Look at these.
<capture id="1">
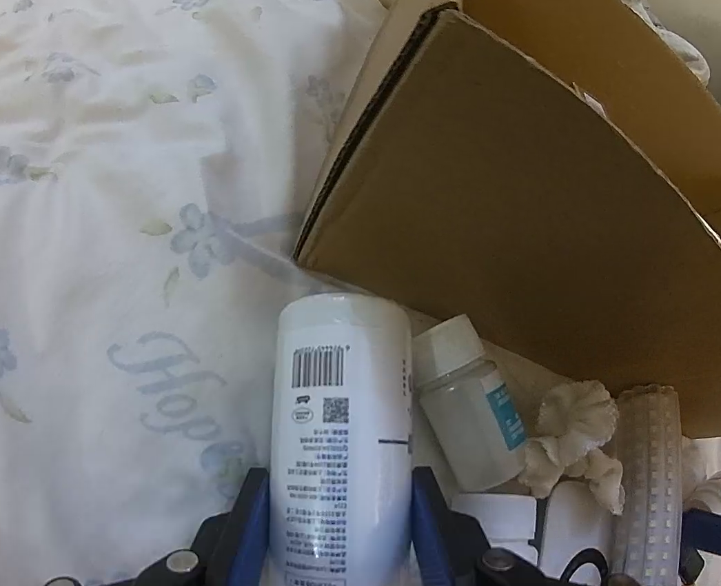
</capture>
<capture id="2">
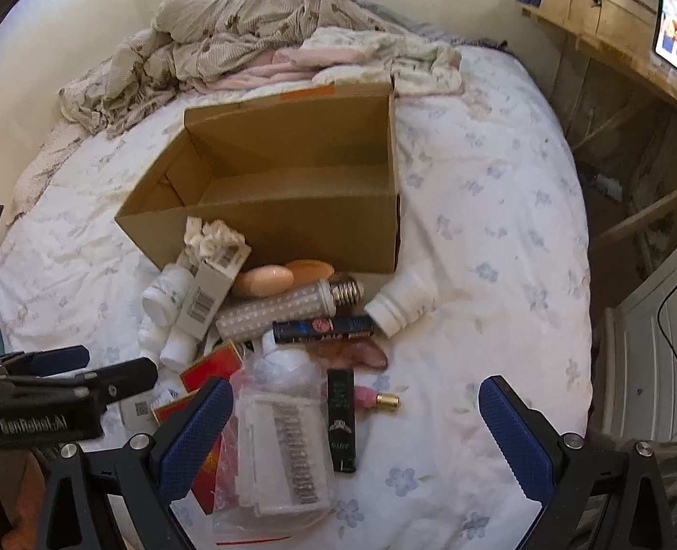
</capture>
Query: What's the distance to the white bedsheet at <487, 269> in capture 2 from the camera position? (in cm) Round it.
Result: Roughly 21 centimeters.
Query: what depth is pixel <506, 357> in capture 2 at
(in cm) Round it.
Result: Estimated at 17 centimeters.
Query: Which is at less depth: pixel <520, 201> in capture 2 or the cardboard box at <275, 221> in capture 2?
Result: It looks like the cardboard box at <275, 221> in capture 2 is nearer.
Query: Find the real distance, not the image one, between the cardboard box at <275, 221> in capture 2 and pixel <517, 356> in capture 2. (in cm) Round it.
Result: Best guess: 18 centimeters.
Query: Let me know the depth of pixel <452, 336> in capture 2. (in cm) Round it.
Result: That's 18 centimeters.
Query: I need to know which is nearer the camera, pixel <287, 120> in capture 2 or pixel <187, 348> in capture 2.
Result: Pixel <187, 348> in capture 2, I think.
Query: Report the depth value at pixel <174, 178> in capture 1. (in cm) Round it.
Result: Estimated at 15 centimeters.
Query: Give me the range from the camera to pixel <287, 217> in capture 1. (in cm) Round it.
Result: Depth: 16 centimeters.
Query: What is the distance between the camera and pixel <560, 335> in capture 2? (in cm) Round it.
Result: Looks like 17 centimeters.
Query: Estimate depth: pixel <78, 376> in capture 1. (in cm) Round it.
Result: It's about 12 centimeters away.
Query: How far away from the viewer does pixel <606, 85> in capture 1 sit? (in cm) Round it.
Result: The camera is 25 centimeters from pixel <606, 85> in capture 1.
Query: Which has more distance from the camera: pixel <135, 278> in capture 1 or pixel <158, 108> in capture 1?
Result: That's pixel <158, 108> in capture 1.
